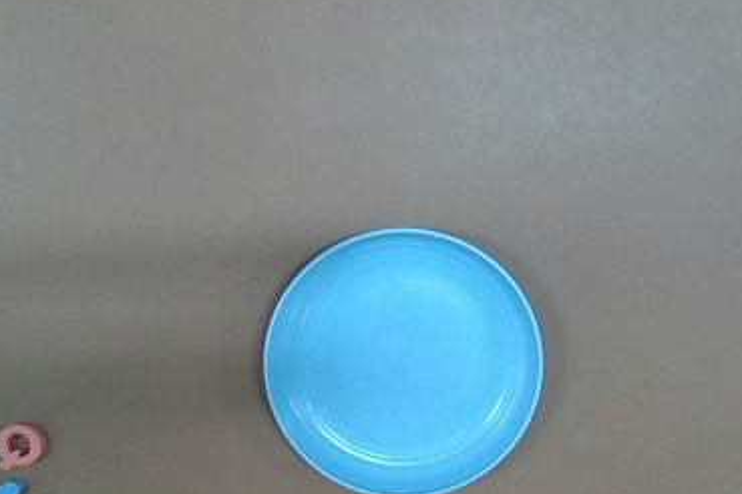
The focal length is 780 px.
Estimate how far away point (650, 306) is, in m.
0.568
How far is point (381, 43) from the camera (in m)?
0.544
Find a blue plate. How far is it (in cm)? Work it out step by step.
Pixel: (403, 364)
Opposite edges: (264, 364), (543, 364)
Span in pixels = 543 − 264 = 279 px
Real span ≈ 20.0 cm
Distance from the camera = focal length × real span ÷ span in pixels = 780 × 20.0 ÷ 279 = 55.9 cm
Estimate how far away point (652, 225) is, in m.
0.560
